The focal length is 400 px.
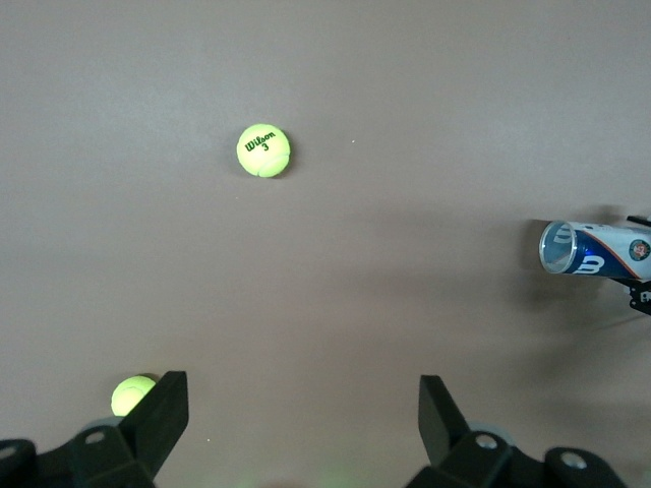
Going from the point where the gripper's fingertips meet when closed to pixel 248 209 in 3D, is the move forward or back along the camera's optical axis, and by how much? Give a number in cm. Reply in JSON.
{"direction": "forward", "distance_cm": 40.7}

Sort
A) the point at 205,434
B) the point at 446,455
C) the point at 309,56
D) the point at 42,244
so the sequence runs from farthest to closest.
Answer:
1. the point at 205,434
2. the point at 42,244
3. the point at 309,56
4. the point at 446,455

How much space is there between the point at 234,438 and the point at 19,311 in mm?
388

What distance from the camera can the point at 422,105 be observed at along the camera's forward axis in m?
0.546

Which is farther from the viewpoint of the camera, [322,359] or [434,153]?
[322,359]

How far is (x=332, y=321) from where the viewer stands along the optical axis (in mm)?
610

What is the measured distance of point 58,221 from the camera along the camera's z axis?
1.866ft

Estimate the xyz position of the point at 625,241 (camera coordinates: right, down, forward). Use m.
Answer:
(0.383, -0.009, 0.505)

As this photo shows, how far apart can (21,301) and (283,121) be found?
0.480 meters

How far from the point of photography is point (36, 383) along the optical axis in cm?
62.2

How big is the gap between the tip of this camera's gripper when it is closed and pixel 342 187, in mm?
431

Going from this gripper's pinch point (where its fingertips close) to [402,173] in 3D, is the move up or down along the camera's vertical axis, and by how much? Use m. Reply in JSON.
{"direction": "up", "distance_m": 0.170}

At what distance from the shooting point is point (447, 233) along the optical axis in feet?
1.919

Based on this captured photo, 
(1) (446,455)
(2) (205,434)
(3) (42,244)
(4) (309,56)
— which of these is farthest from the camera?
(2) (205,434)

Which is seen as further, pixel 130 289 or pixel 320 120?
pixel 130 289

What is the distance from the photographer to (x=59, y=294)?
1.942ft

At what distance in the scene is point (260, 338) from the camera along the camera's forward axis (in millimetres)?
613

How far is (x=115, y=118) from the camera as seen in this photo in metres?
0.541

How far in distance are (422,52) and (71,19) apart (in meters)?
0.467

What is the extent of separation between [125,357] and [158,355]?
52 millimetres

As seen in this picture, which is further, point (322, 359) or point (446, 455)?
point (322, 359)

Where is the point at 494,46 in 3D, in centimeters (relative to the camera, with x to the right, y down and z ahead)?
(22.6, -27.5, 53.2)

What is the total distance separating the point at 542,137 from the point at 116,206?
0.620m

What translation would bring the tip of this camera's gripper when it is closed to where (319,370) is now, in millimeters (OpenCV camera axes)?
(-4, 132, 463)

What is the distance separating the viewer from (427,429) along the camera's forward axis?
0.443ft

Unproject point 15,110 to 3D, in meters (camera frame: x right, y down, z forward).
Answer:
(-0.429, -0.189, 0.536)

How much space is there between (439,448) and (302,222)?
470mm
